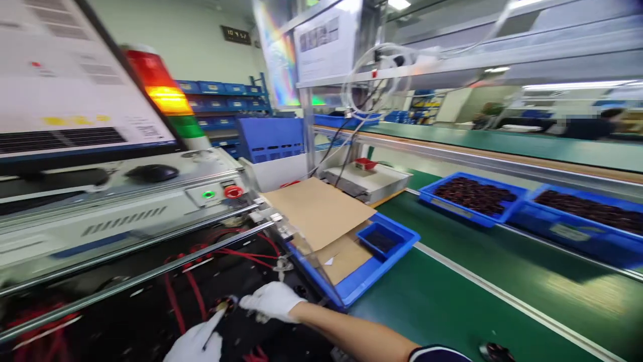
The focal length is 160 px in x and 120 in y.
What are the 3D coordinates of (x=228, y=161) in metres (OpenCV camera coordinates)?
(-0.262, -0.081, 0.433)

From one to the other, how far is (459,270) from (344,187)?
652mm

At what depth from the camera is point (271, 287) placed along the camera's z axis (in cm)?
34.0

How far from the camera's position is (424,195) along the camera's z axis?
941 millimetres

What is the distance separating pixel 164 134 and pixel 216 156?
13.2 centimetres

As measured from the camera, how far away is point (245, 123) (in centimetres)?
70.4

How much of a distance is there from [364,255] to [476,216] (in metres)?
0.647

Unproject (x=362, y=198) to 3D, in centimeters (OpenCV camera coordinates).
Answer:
(20.6, 10.0, 85.9)

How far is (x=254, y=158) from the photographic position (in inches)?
31.69

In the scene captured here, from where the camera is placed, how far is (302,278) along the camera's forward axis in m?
0.475

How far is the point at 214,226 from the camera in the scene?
679mm

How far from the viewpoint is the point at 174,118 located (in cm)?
36.8

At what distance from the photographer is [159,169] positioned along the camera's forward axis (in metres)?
0.325

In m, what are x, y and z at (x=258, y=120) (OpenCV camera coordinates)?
(-0.307, -0.396, 0.737)

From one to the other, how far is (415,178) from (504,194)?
0.630 metres

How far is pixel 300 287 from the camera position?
17.57 inches

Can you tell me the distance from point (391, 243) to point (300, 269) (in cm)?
35.1
